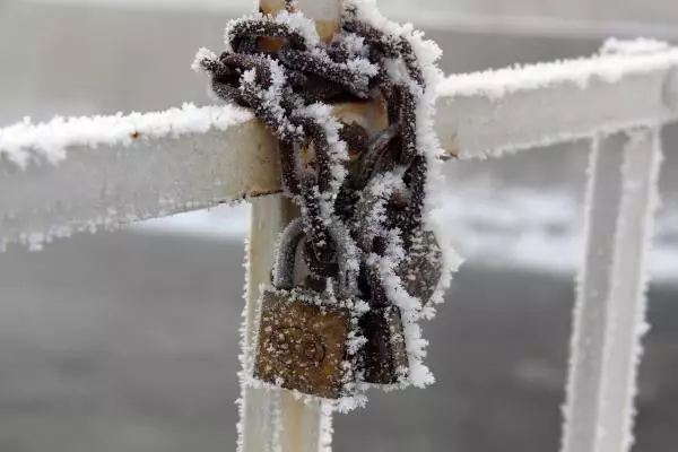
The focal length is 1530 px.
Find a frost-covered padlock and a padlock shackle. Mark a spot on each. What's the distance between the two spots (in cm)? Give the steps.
Frost-covered padlock: pixel (304, 330), depth ≈ 70.0 cm
Padlock shackle: pixel (345, 261), depth ≈ 70.1 cm
Difference across the image ≈ 3.7 cm
Depth difference = 70.1 - 70.0 = 0.1 cm
Distance = √(difference across the image² + depth difference²) = √(3.7² + 0.1²) = 3.7 cm
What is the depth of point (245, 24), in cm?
70.9
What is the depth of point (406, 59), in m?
0.73
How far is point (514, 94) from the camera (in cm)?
88.2
